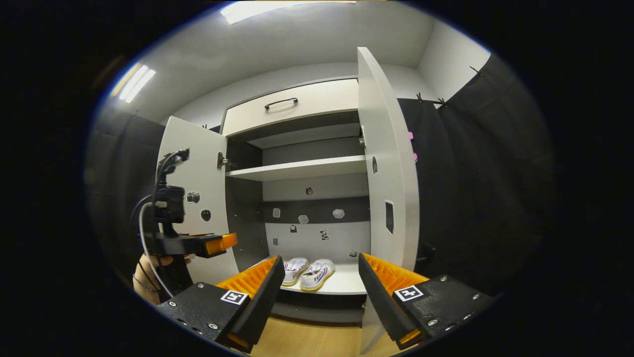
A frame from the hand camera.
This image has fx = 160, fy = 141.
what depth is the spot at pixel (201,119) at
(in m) I'd say 1.84 metres.
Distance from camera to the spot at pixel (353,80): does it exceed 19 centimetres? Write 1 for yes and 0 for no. 1
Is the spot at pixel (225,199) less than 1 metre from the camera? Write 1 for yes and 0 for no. 1
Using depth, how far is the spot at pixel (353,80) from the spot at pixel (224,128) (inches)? Best guess: 22 inches.
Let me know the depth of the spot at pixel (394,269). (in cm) The depth is 10 centimetres.
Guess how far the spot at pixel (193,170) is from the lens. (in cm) Roughly 38 centimetres.
